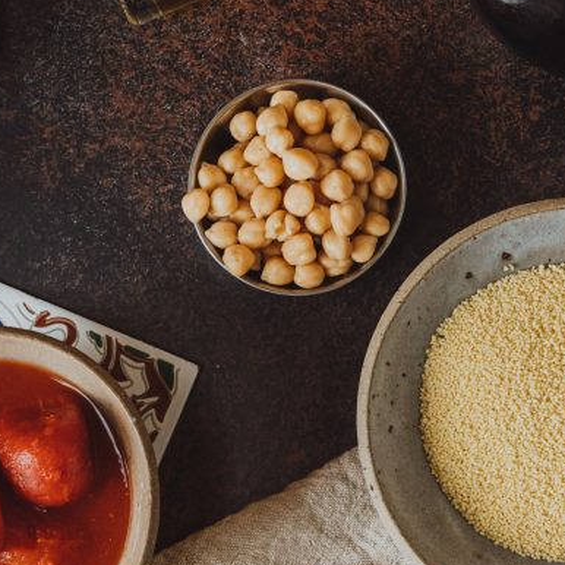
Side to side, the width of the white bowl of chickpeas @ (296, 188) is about 9.9 centimeters.
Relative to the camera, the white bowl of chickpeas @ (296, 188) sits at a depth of 58.0 centimeters.
